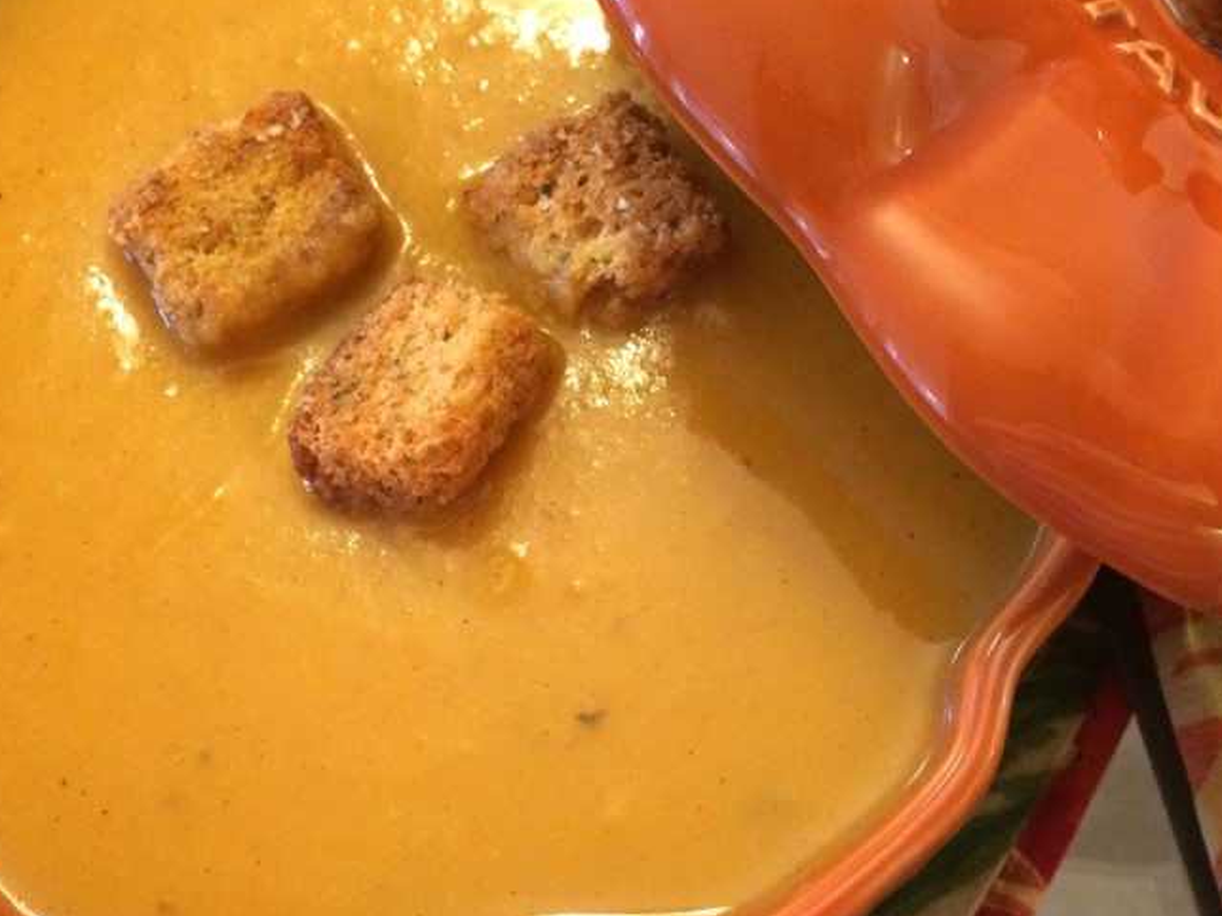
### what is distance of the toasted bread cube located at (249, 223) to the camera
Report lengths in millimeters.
175mm

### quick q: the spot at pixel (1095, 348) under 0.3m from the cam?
yes

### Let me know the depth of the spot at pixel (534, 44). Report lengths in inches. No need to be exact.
7in

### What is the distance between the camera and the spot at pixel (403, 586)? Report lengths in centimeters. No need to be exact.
17cm

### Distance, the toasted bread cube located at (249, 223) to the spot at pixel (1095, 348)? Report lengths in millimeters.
75mm

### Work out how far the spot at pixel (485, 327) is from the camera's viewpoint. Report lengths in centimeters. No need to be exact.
17cm

